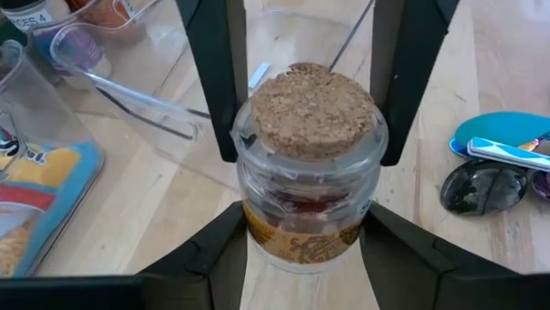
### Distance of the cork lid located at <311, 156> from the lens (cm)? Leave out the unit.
6.2

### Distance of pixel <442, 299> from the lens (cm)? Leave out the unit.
5.8

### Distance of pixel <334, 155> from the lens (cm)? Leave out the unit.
6.2

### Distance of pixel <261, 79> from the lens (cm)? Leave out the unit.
30.0

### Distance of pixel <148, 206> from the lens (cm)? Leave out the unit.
23.2

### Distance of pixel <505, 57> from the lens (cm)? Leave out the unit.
27.6

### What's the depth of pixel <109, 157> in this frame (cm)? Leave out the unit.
26.5

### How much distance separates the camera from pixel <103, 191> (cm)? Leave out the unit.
24.5

